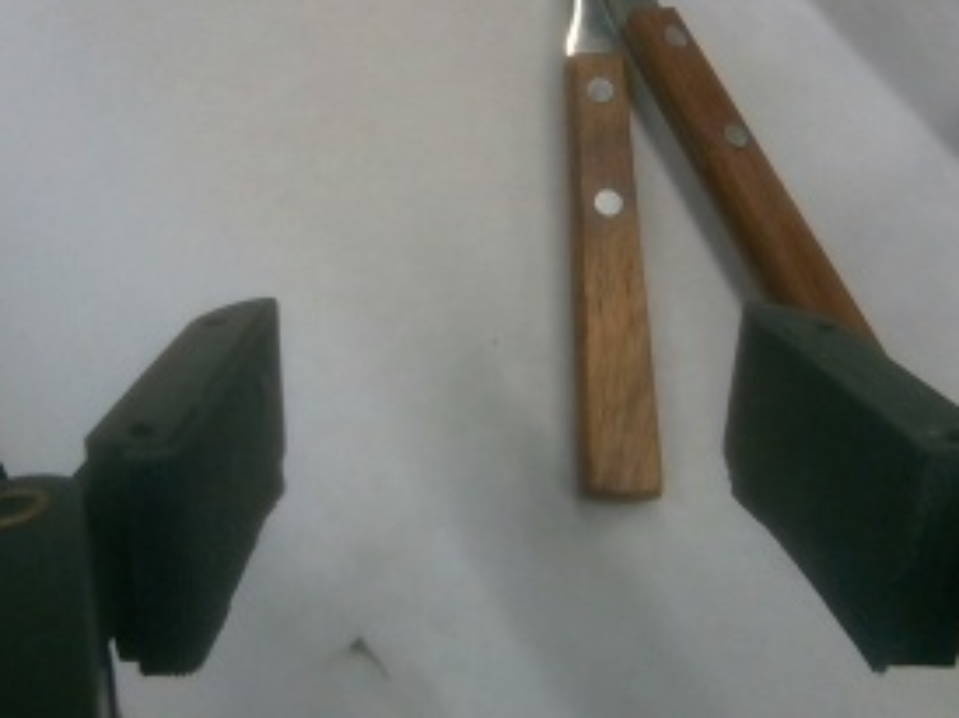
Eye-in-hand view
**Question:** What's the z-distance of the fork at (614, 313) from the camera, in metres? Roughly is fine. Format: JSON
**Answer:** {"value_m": 0.16}

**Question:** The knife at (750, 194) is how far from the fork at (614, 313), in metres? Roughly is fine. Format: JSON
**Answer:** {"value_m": 0.04}

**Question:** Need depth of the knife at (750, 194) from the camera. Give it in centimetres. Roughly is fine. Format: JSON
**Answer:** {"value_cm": 16}

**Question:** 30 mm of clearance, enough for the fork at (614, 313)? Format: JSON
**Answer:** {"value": true}

